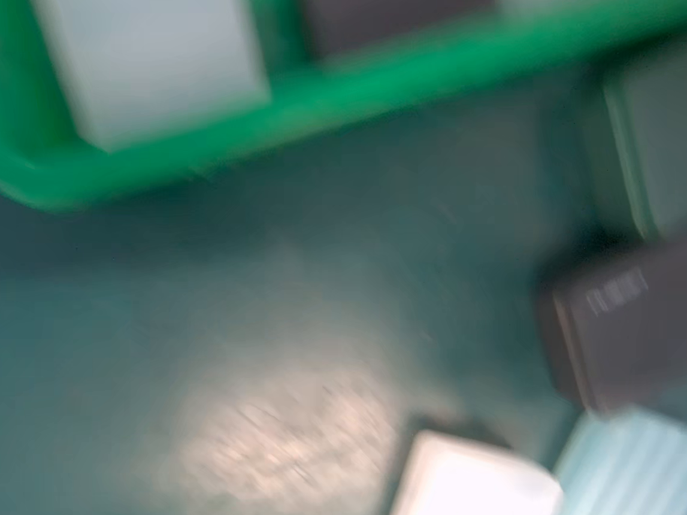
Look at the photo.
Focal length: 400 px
<question>How far is it from the spot at <389, 341> over to the spot at <15, 179>? [inches] Just the number.</question>
<answer>6.7</answer>
<question>Which one's further back, the spot at <15, 179> or the spot at <610, 245>?</question>
<answer>spot at <610, 245></answer>
<question>What depth would a depth sensor at the camera report for the spot at <617, 441>? [inches] Just the number.</question>
<answer>9.4</answer>
<question>Please tell me the depth of the spot at <389, 341> as seen from the camera. [inches] Just the number.</question>
<answer>8.3</answer>
<question>Not the pixel distance, the real one: how far is the spot at <469, 219> from the spot at <610, 245>? [inches] Just the number.</question>
<answer>3.0</answer>
<question>Can you tell how far the spot at <505, 497> is from the camera? [inches] Just the number.</question>
<answer>8.5</answer>
